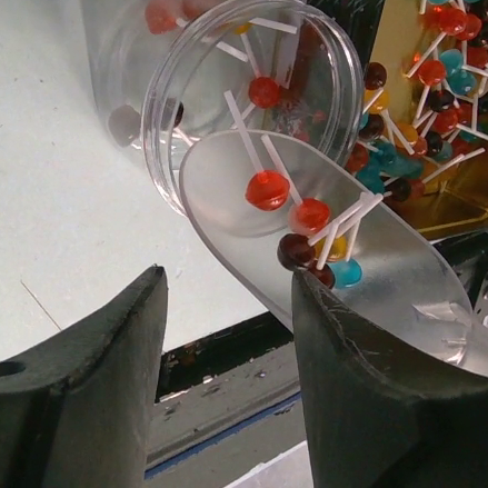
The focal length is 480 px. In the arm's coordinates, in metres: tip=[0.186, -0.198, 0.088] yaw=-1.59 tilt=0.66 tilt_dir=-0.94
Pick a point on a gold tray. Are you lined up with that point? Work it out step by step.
Gold tray: pixel (474, 201)
Where the gripper would land, going straight down: (127, 183)
Offset right in the image: about 0.231 m
Offset up in the image: about -0.057 m
Image right, in the arm's axes = (cos(yaw), sin(yaw)) = (cos(-1.59), sin(-1.59)) = (-0.019, -1.000)
Image up, in the arm's axes = (-sin(yaw), cos(yaw)) = (1.000, -0.019)
Move = offset right * image right + offset up * image up = 0.231 * (-0.019, -1.000) + (-0.057) * (1.000, -0.019) = (-0.061, -0.230) m
Target = tip + move = (0.186, -0.198) + (-0.061, -0.230) = (0.125, -0.428) m
Length of the move = sqrt((-0.061)^2 + (-0.230)^2) = 0.238 m
Lined up (within 0.02 m)? 0.238 >= 0.02, so no
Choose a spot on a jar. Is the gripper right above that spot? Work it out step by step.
Jar: pixel (251, 37)
Where the gripper would land, going straight down: (127, 183)
Offset right in the image: about 0.057 m
Offset up in the image: about 0.059 m
Image right, in the arm's axes = (cos(yaw), sin(yaw)) = (cos(-1.59), sin(-1.59)) = (-0.019, -1.000)
Image up, in the arm's axes = (-sin(yaw), cos(yaw)) = (1.000, -0.019)
Move = offset right * image right + offset up * image up = 0.057 * (-0.019, -1.000) + 0.059 * (1.000, -0.019) = (0.058, -0.058) m
Target = tip + move = (0.186, -0.198) + (0.058, -0.058) = (0.244, -0.256) m
Length of the move = sqrt(0.058^2 + (-0.058)^2) = 0.082 m
Lined up (within 0.02 m)? 0.082 >= 0.02, so no
